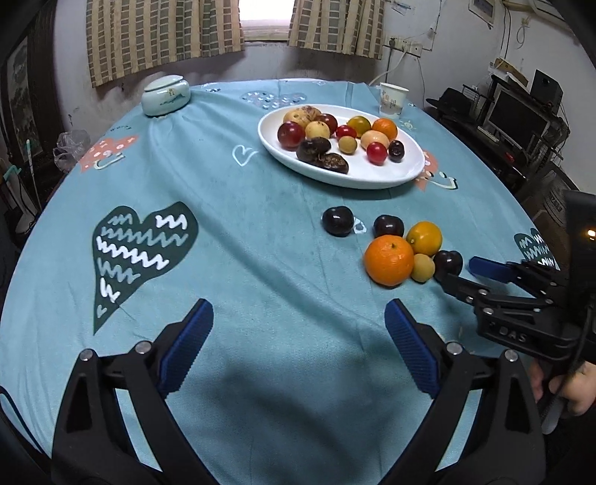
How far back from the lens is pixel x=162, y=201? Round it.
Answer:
24 centimeters
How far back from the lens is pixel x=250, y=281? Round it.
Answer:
19 centimeters
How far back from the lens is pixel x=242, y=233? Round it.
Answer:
22 centimeters
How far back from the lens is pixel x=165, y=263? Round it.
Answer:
19 centimeters
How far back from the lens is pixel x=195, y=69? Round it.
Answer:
85 centimeters
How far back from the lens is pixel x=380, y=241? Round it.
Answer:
19 centimeters
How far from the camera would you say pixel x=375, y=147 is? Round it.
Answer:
29 centimeters
